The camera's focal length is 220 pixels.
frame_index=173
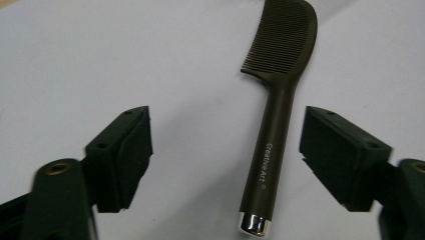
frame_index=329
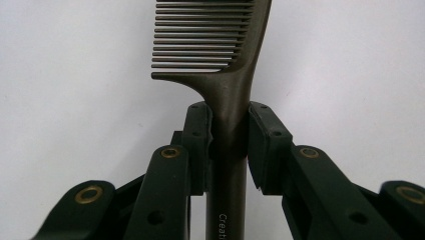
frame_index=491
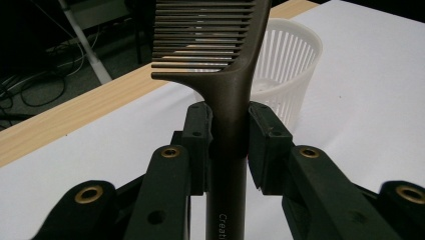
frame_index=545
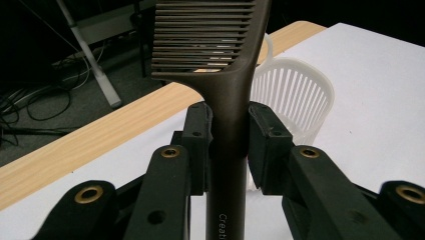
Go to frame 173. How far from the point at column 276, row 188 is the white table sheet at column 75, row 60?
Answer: about 7.6 inches
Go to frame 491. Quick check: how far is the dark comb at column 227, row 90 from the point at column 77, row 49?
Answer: about 74.7 inches
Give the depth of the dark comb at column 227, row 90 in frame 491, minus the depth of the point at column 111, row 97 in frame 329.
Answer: -2.4 inches
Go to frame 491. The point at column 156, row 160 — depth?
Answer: about 2.7 inches
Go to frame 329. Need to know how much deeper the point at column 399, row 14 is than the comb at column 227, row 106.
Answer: about 2.9 inches
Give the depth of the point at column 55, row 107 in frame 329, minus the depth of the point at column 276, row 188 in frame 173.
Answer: 1.0 inches
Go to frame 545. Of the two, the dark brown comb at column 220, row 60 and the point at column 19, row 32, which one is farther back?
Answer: the point at column 19, row 32
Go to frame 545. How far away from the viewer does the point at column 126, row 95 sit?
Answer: about 53.7 inches
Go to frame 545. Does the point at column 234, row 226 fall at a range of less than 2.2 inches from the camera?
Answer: no
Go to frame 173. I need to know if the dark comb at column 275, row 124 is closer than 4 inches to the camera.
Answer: no
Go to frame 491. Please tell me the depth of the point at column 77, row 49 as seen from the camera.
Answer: about 63.6 inches
